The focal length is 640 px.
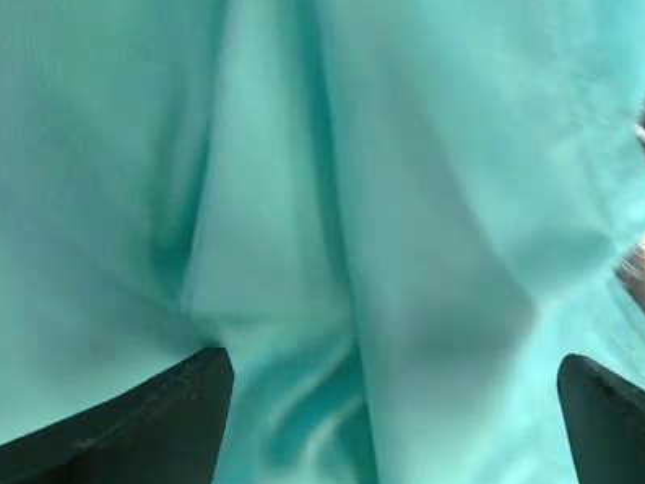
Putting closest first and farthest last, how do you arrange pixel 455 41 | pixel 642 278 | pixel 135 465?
pixel 135 465 → pixel 455 41 → pixel 642 278

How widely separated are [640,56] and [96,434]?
0.479 feet

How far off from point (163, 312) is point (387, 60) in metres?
0.08

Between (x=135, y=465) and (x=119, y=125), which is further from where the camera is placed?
(x=119, y=125)

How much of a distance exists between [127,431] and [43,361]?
62 mm

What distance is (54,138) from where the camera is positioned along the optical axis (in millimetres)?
140

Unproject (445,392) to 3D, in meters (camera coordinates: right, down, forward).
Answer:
(0.030, 0.036, 0.149)

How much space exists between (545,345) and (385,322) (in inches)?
2.33

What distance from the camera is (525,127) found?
142 mm

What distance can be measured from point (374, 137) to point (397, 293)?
0.04m

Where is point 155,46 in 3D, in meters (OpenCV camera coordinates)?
(-0.034, -0.040, 0.138)

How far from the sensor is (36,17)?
132 mm

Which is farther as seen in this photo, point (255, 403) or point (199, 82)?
point (255, 403)

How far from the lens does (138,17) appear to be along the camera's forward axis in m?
0.14

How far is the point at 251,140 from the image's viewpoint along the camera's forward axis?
13.3cm

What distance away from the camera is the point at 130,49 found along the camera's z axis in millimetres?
138

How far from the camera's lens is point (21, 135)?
13.8 centimetres

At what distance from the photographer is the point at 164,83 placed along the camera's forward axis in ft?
0.46

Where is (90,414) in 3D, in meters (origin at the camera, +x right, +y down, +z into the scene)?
(-0.037, 0.028, 0.106)

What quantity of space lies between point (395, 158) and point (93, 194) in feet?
0.21

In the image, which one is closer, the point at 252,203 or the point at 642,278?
the point at 252,203

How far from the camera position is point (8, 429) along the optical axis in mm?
155

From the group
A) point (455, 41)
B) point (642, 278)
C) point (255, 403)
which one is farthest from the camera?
point (642, 278)
